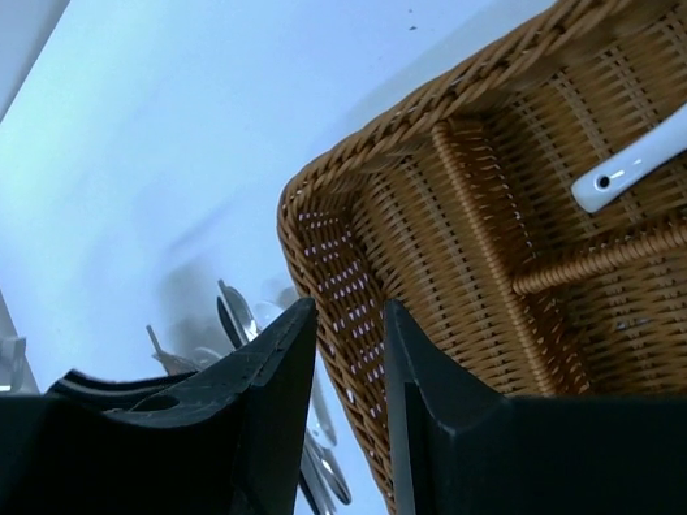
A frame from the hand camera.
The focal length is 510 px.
Tell me the distance from the viewpoint to the spot at pixel x=436, y=510. [centimetres] Reply in plain English. The spot at pixel x=436, y=510 sits 5.9 cm from the camera.
The spot at pixel x=617, y=384 closer than 20 cm to the lens? (Y/N) N
What depth does the camera see the spot at pixel x=530, y=108 at (centimetres)? Reply in plain English. The distance between the lens and the spot at pixel x=530, y=108 is 26.0 cm.
Work out how far the spot at pixel x=223, y=112 is from the camera's viewpoint. [centimetres] Reply in plain English. From where the picture was taken, the spot at pixel x=223, y=112 is about 41.6 cm away.
